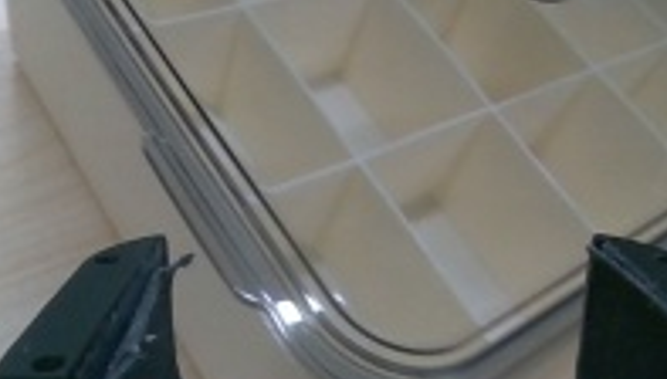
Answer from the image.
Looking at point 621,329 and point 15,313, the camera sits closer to point 621,329.
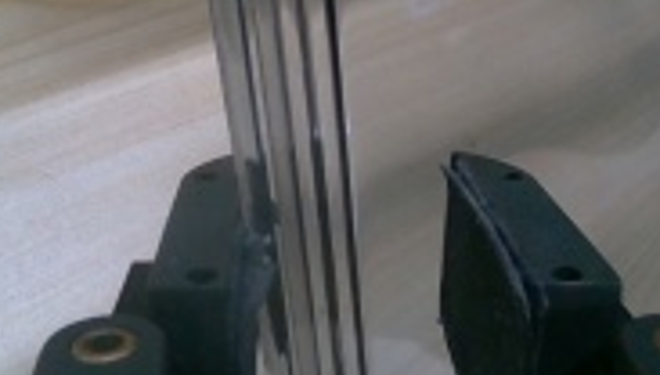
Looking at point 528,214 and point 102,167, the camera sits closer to point 528,214.
